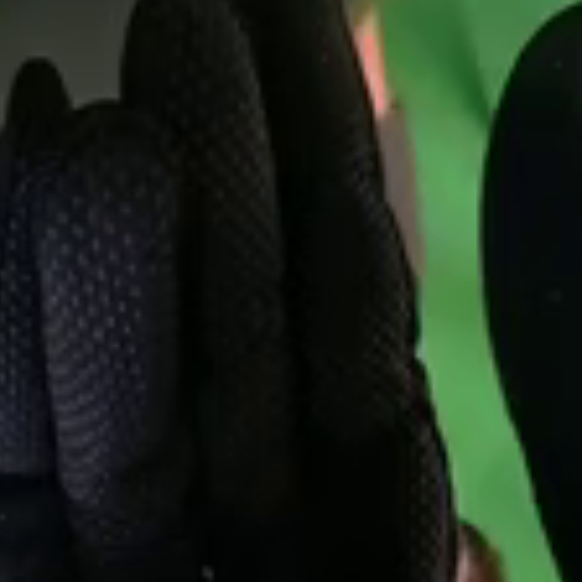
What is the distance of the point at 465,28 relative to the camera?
1384mm

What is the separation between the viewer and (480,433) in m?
1.48

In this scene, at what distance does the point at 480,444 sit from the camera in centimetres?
148.1

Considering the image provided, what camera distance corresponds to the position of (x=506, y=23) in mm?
1410

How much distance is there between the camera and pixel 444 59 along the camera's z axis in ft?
4.51
